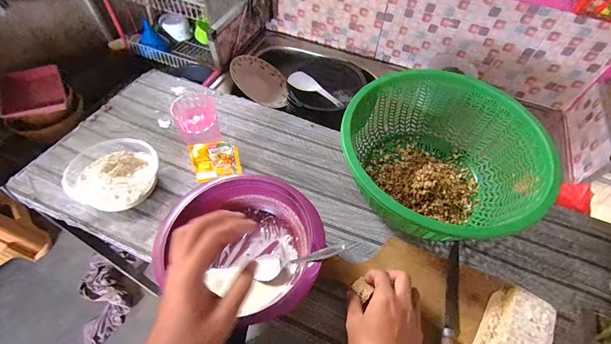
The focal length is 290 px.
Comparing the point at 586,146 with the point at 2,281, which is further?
the point at 2,281

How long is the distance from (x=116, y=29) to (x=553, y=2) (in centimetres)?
198.1

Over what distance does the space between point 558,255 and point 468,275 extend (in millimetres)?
191

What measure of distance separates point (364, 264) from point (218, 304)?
25.0cm

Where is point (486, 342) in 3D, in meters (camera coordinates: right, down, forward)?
(0.234, 0.221, 0.382)

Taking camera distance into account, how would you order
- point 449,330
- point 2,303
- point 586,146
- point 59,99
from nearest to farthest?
point 449,330, point 586,146, point 2,303, point 59,99

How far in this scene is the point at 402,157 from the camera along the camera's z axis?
602 millimetres

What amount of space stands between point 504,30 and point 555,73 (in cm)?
18.6

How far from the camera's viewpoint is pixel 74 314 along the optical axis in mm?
1093

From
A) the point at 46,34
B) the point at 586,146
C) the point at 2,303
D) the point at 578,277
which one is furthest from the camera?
the point at 46,34

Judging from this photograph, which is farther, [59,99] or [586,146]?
[59,99]

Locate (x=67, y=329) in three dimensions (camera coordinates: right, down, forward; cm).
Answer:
(-85.9, 56.9, 106.6)

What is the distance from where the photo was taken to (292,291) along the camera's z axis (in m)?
0.377

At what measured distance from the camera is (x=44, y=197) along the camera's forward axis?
0.521 meters

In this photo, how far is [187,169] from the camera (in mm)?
585

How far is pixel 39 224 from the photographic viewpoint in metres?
1.192

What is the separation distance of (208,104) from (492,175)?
21.90 inches

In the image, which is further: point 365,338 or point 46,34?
point 46,34

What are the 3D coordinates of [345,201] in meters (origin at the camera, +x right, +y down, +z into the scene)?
(0.076, 0.056, 0.562)

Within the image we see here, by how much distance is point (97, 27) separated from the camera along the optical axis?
64.49 inches

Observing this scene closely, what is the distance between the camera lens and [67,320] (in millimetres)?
1091

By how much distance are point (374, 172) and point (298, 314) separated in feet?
0.968

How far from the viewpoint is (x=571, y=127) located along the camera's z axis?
779mm
